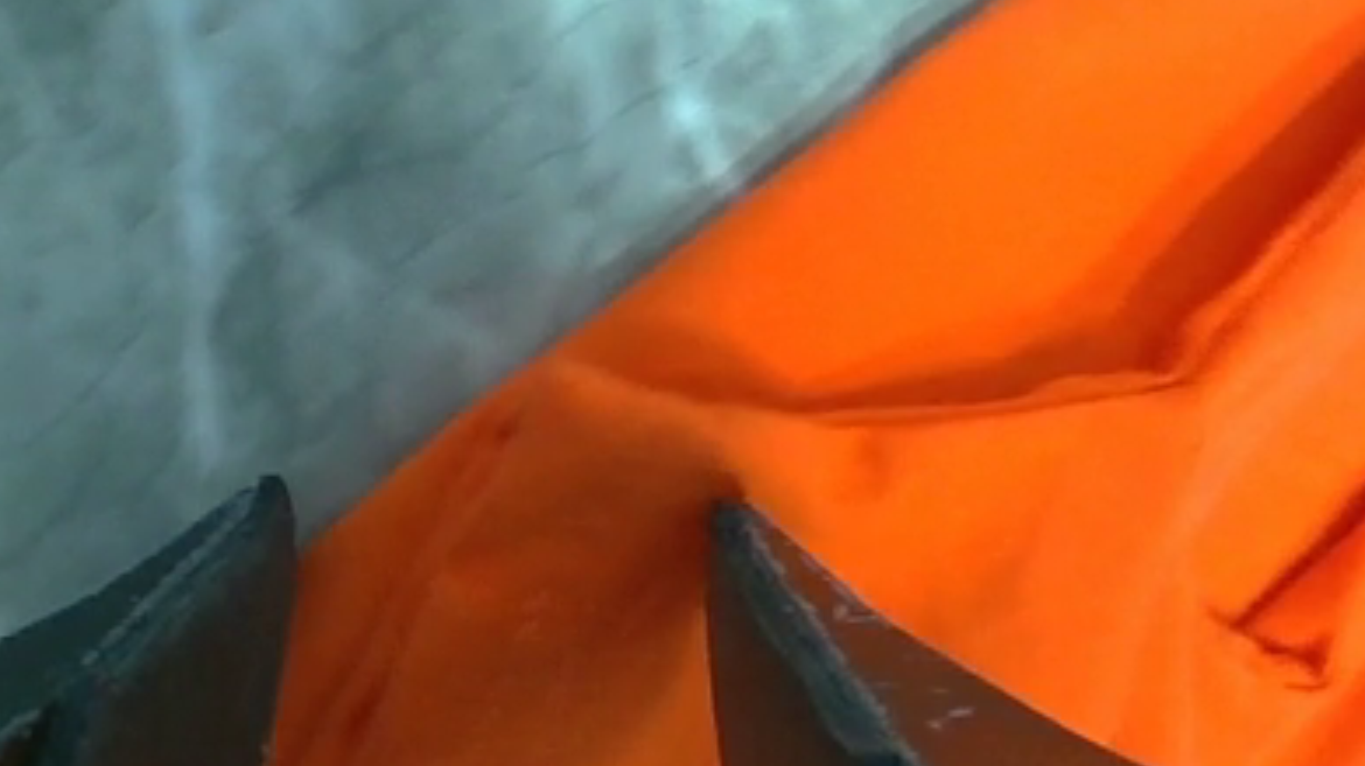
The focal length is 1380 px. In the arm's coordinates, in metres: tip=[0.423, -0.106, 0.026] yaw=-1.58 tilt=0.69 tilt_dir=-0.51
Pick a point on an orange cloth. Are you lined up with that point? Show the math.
Orange cloth: at (1198, 355)
Where the gripper would land, going straight down: (497, 528)
Error right in the image: about 0.091 m
Error up in the image: about 0.013 m
Image right, in the arm's axes = (cos(yaw), sin(yaw)) = (cos(-1.58), sin(-1.58)) = (-0.009, -1.000)
Image up, in the arm's axes = (-sin(yaw), cos(yaw)) = (1.000, -0.009)
Move = error right * image right + error up * image up = 0.091 * (-0.009, -1.000) + 0.013 * (1.000, -0.009) = (0.012, -0.091) m
Target = tip + move = (0.423, -0.106) + (0.012, -0.091) = (0.435, -0.197) m
Length of the move = sqrt(0.012^2 + (-0.091)^2) = 0.092 m
Lined up (within 0.02 m)? 0.092 >= 0.02, so no
